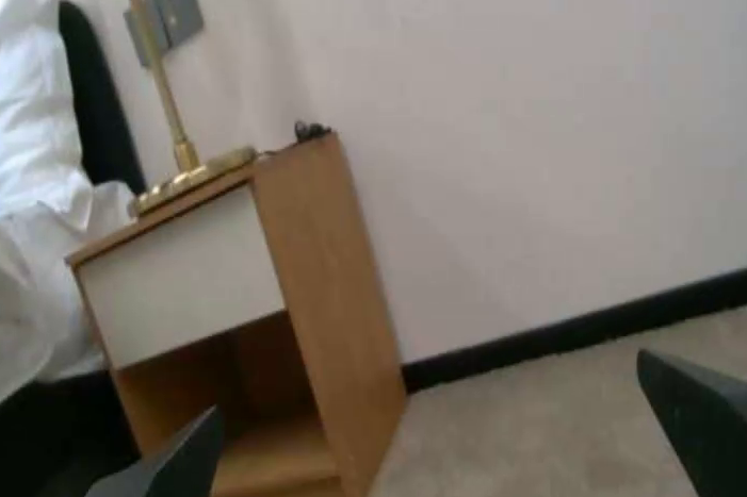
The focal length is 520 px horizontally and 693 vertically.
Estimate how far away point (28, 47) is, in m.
1.013
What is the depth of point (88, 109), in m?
1.088
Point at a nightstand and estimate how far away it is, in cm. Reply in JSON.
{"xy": [237, 301], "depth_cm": 77.4}
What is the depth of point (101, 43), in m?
1.115
